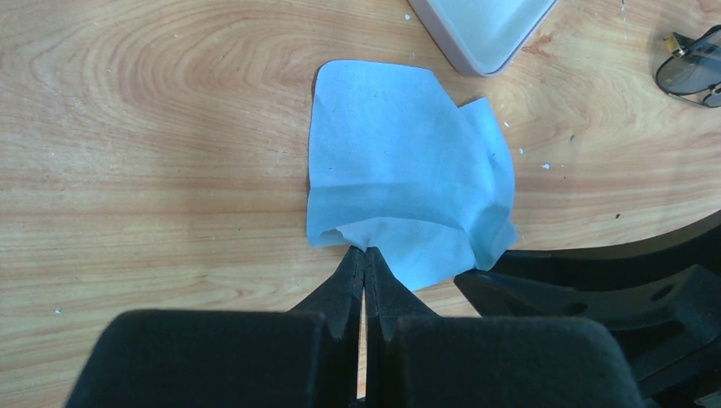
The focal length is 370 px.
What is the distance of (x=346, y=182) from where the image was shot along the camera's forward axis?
6.53 inches

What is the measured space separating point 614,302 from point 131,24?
18.7 cm

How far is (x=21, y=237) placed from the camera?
0.120 metres

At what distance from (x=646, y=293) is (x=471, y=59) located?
0.113 meters

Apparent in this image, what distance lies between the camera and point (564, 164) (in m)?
0.233

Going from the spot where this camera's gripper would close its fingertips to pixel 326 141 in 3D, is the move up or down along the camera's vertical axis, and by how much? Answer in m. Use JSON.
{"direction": "up", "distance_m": 0.047}

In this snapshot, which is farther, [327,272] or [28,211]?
[327,272]

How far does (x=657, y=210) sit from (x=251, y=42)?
341mm

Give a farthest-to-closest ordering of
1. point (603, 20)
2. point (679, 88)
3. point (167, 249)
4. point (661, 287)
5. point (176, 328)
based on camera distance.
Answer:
point (679, 88) → point (603, 20) → point (167, 249) → point (661, 287) → point (176, 328)

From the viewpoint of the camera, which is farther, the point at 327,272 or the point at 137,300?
the point at 327,272

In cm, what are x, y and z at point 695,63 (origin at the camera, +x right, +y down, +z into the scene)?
(22.0, -9.7, 24.3)

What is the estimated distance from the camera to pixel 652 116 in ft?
0.860

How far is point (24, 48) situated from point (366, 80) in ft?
0.369

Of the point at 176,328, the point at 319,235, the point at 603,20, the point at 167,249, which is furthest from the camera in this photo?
the point at 603,20

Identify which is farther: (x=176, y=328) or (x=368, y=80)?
(x=368, y=80)

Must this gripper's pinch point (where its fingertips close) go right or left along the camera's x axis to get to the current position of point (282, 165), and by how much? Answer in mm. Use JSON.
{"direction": "left", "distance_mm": 34}

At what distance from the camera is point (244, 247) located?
15.5cm

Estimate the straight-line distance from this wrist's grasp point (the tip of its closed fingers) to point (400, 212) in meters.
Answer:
0.041

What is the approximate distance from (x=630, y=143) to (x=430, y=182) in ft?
0.578

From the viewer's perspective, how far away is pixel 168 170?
13.4 centimetres

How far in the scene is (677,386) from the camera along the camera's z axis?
0.107m

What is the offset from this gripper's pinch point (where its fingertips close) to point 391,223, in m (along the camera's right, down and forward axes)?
(0.013, -0.011, 0.031)

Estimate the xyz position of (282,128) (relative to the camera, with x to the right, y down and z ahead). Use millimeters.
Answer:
(-34, -32, 148)

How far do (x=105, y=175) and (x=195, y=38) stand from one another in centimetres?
5.6

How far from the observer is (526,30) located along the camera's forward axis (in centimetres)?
17.3

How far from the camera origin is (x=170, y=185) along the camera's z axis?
0.444 ft

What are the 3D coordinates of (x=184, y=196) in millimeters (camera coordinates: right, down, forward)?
(-69, -4, 139)
